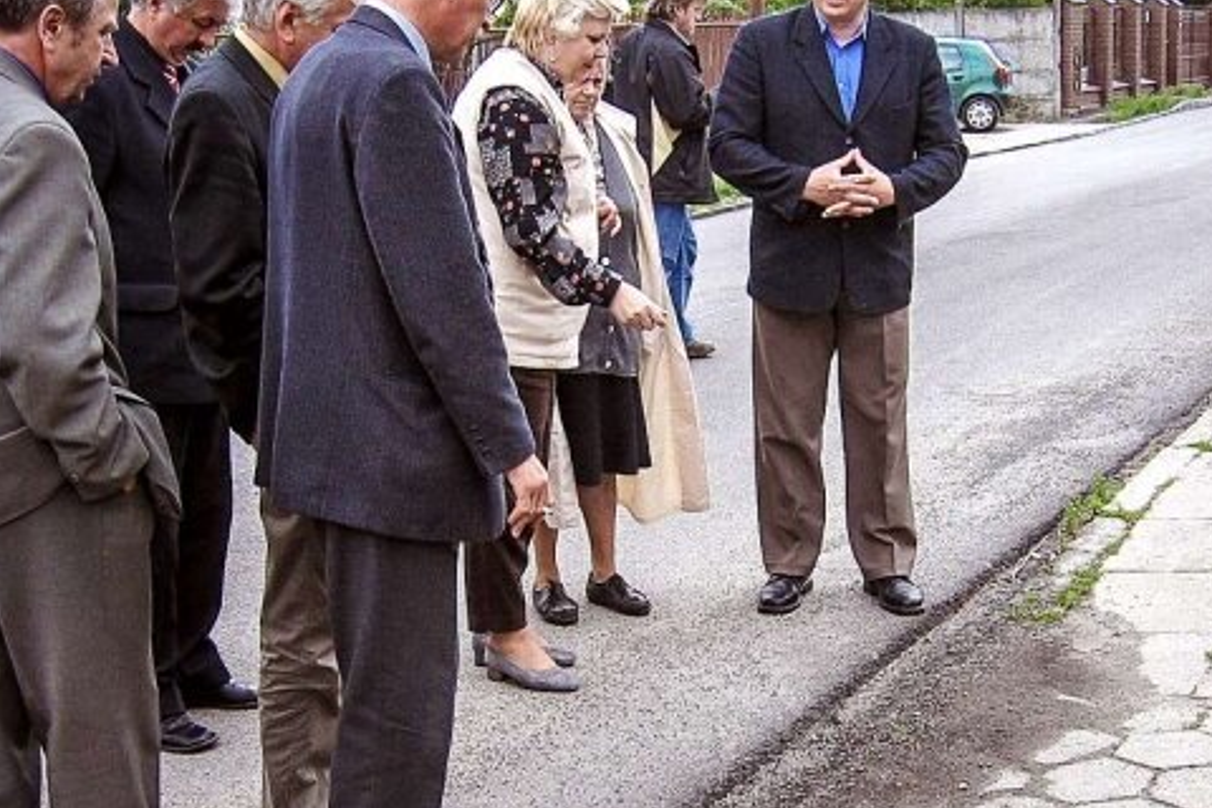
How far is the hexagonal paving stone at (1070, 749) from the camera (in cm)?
501.6
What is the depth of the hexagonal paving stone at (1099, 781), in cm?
477.1
